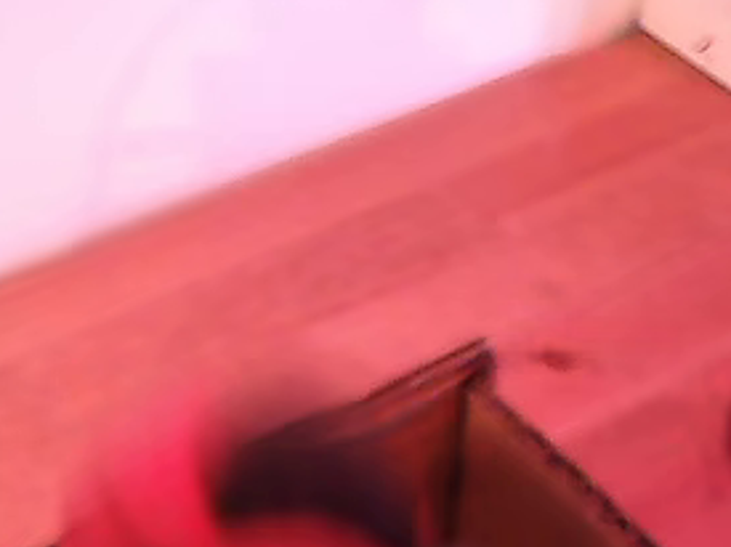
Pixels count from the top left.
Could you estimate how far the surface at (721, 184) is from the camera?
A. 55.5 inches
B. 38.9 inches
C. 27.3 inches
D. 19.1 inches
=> D
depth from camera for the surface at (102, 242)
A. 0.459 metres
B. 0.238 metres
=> A
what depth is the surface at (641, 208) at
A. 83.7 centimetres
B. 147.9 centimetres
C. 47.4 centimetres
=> C
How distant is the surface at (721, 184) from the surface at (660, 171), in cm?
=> 2.3 centimetres
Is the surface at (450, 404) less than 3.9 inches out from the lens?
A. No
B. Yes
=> A
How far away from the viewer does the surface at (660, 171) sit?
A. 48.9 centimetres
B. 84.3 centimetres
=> A
